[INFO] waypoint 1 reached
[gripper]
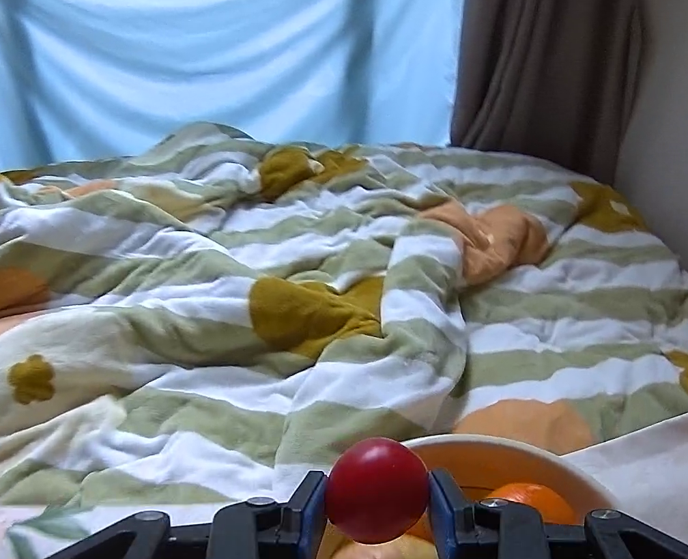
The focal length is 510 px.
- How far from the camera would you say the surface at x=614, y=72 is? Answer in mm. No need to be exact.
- ~1069 millimeters
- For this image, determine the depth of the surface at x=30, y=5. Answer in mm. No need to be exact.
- ~1002 millimeters
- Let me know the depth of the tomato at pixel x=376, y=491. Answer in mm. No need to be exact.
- ~119 millimeters
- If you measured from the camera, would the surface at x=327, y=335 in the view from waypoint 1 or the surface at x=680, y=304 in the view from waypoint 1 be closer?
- The surface at x=327, y=335 in the view from waypoint 1
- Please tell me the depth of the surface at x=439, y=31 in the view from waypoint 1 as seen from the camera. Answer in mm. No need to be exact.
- ~1243 millimeters
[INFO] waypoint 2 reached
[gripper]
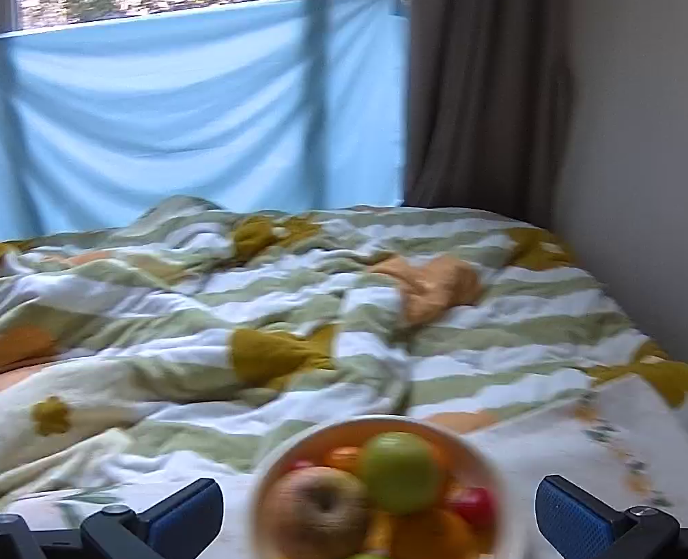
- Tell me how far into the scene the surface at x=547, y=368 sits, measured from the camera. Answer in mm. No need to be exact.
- ~736 millimeters
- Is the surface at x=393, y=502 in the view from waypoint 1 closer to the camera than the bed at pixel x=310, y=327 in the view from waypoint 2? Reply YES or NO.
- YES
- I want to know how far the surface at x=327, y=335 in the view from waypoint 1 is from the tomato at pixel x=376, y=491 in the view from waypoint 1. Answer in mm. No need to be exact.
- ~486 millimeters
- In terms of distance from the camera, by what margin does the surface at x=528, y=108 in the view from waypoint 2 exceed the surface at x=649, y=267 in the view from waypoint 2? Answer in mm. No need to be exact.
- ~323 millimeters
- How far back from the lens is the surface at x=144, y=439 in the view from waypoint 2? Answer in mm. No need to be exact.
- ~647 millimeters
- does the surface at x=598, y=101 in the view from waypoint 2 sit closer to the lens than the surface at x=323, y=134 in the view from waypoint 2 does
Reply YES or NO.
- YES
